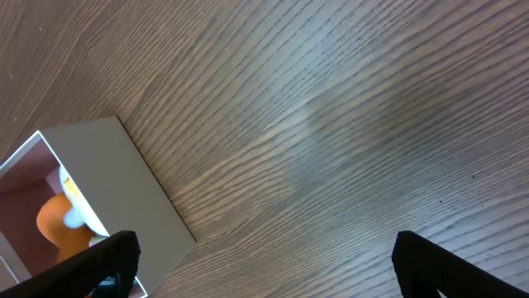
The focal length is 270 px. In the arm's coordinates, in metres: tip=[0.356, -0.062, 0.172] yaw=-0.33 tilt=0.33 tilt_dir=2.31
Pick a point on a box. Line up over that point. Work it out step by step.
Box: at (91, 147)
Where the gripper would land: (316, 136)
Offset right in the image ≈ -0.226 m
Offset up in the image ≈ -0.016 m
Image right, in the arm's axes = (cos(yaw), sin(yaw)) = (cos(-0.33), sin(-0.33)) = (0.946, -0.324)
Image up, in the arm's axes = (-sin(yaw), cos(yaw)) = (0.324, 0.946)
Move = offset right * image right + offset up * image up = -0.226 * (0.946, -0.324) + (-0.016) * (0.324, 0.946) = (-0.219, 0.058) m
New position = tip + move = (0.356, -0.062) + (-0.219, 0.058) = (0.137, -0.004) m
Distance to move = sqrt((-0.219)^2 + 0.058^2) = 0.227 m
Lined up before the move (within 0.02 m)? 0.227 >= 0.02, so no
